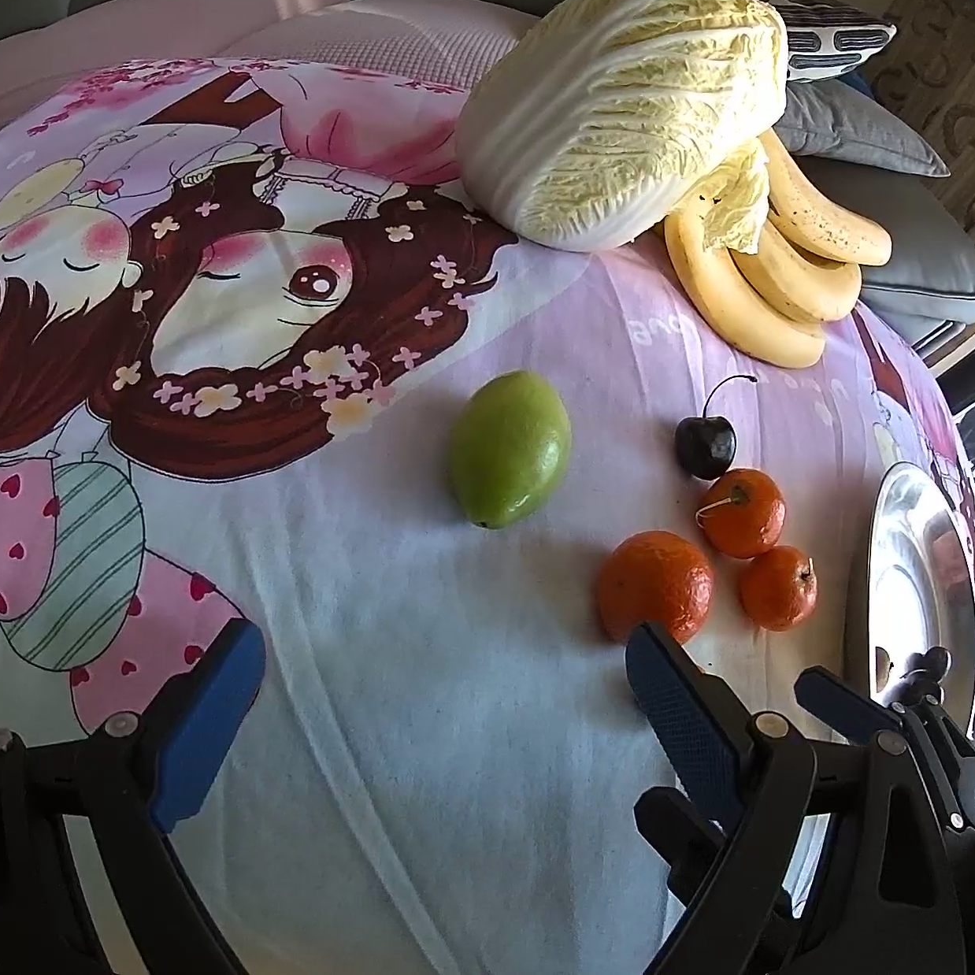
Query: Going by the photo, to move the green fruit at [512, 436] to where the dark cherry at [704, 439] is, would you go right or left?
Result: right
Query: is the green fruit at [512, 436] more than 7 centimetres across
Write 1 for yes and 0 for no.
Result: 0
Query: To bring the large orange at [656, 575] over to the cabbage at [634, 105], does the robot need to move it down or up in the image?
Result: up
